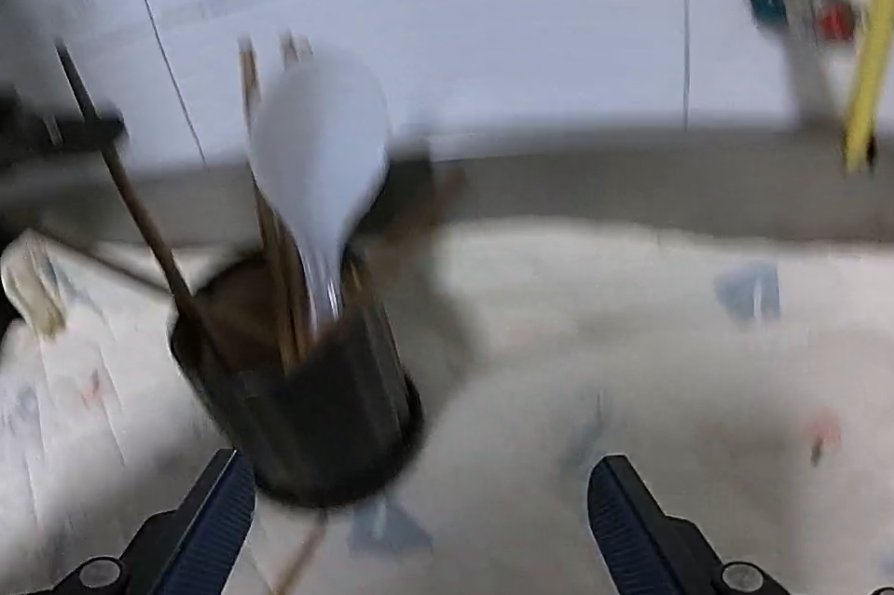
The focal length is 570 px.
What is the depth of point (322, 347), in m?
0.23
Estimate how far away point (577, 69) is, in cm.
30.9
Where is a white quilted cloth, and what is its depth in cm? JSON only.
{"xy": [836, 411], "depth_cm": 26.1}
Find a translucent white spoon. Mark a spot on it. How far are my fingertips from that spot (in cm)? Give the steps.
Where the fingertips would meet: at (423, 461), depth ≈ 12.9 cm
Translucent white spoon: at (319, 138), depth ≈ 26.9 cm
Ahead = object depth − fingertip depth = 26.9 − 12.9 = 14.0 cm
Right of the fingertips ≈ -5.0 cm
Down from the fingertips ≈ -11.8 cm
Straight-line distance = √(ahead² + right² + down²) = √(14.0² + (-5.0)² + (-11.8)²) = 19.0 cm
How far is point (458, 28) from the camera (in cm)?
30.4
